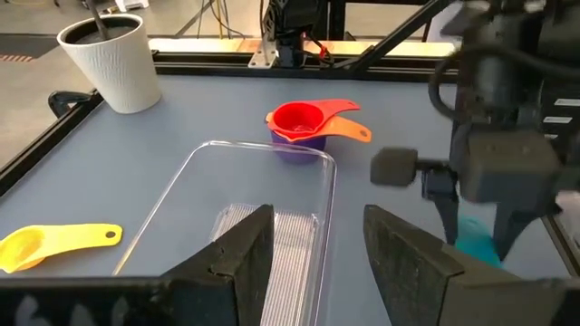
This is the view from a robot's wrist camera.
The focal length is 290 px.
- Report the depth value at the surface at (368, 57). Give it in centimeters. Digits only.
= 56.9
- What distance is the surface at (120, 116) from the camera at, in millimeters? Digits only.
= 545
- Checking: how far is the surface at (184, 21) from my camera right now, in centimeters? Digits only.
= 317.6
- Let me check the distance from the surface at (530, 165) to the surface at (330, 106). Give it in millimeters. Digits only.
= 287
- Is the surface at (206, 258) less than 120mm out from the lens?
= Yes
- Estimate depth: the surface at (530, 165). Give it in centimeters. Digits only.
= 17.6
